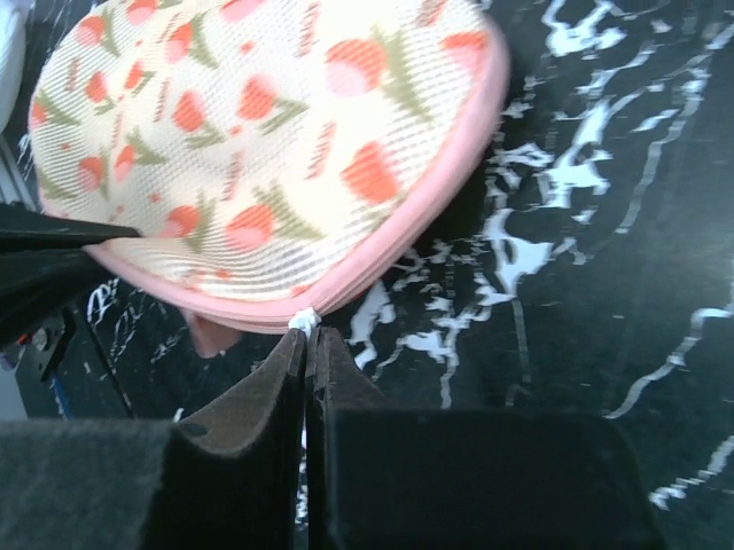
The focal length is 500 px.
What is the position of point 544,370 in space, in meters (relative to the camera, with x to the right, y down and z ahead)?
(0.063, 0.034, 0.180)

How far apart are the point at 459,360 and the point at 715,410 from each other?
0.082 m

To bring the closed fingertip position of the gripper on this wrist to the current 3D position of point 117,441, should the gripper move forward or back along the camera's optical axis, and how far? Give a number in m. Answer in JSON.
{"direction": "back", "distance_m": 0.117}

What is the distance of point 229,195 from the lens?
201 mm

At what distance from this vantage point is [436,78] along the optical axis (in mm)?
168

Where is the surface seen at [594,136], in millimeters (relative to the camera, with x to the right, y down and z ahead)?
(79, -48, 179)

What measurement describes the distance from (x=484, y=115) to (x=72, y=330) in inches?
14.74

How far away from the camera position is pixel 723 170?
157 mm

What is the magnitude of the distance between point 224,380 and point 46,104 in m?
0.177

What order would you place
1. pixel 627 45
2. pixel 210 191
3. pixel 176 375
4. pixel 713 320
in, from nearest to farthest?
1. pixel 713 320
2. pixel 627 45
3. pixel 210 191
4. pixel 176 375

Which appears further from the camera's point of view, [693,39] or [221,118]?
[221,118]

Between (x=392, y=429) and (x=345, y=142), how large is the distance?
15.4 centimetres

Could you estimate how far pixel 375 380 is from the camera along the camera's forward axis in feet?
0.722

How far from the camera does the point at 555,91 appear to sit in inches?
7.44

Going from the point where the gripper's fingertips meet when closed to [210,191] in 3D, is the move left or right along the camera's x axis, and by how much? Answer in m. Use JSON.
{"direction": "left", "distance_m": 0.049}

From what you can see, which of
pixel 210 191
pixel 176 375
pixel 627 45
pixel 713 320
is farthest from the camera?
pixel 176 375

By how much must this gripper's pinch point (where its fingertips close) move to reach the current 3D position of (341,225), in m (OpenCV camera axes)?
(0.009, -0.035, 0.016)

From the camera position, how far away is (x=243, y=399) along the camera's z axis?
0.087 meters

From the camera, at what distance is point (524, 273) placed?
7.40 inches

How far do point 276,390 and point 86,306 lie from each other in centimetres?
35.6

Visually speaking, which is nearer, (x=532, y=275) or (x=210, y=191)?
(x=532, y=275)

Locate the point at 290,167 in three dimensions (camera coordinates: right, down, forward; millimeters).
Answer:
(-29, -41, 189)

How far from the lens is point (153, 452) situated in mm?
33

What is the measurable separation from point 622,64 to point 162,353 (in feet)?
0.947

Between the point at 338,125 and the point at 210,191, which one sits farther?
the point at 210,191

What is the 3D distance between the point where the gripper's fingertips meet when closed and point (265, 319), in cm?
1.8

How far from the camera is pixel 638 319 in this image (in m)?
0.166
